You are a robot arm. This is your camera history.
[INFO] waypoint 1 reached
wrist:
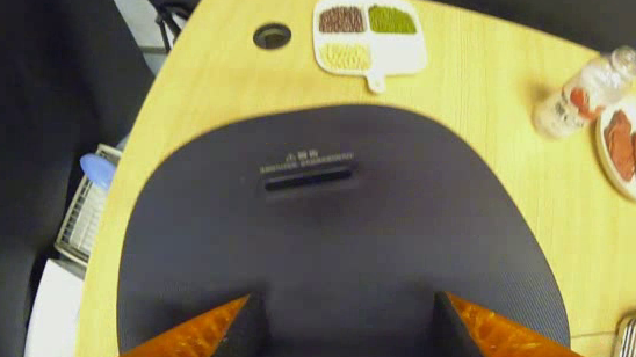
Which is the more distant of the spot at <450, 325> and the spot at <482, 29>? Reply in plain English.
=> Of the spot at <450, 325> and the spot at <482, 29>, the one farther from the camera is the spot at <482, 29>.
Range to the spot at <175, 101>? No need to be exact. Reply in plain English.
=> The depth of the spot at <175, 101> is 46 cm.
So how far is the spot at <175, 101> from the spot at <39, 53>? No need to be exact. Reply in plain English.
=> The distance separating the spot at <175, 101> and the spot at <39, 53> is roughly 49 cm.
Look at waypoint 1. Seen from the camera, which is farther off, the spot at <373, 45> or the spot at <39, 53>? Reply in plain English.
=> Given the spot at <373, 45> and the spot at <39, 53>, the farther one from the lens is the spot at <39, 53>.
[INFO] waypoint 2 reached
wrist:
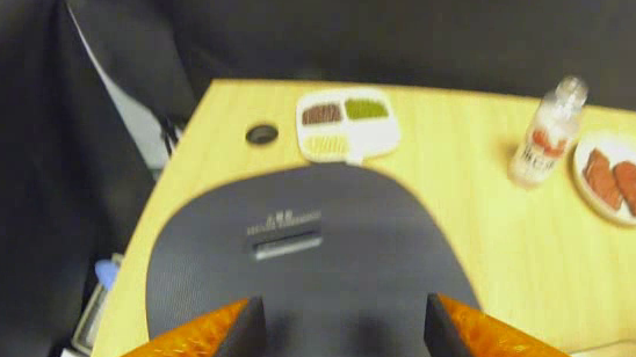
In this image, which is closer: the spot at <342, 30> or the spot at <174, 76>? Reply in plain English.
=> Of the spot at <174, 76> and the spot at <342, 30>, the one nearer the lens is the spot at <342, 30>.
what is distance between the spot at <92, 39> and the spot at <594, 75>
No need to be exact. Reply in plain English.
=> distance from the spot at <92, 39> to the spot at <594, 75> is roughly 112 cm
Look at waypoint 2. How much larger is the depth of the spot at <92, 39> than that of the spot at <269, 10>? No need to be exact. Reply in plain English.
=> The range offset of the spot at <92, 39> beyond the spot at <269, 10> is 15 cm.
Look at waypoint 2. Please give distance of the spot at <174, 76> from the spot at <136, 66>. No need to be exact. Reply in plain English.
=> Between the spot at <174, 76> and the spot at <136, 66>, the distance is 11 cm.
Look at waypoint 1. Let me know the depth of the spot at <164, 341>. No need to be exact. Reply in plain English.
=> The range from the camera to the spot at <164, 341> is 12 cm.
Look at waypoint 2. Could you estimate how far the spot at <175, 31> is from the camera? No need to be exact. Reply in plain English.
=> The scene depth at the spot at <175, 31> is 72 cm.
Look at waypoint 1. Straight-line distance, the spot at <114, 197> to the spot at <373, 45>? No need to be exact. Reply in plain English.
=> The real-world distance between the spot at <114, 197> and the spot at <373, 45> is approximately 41 cm.
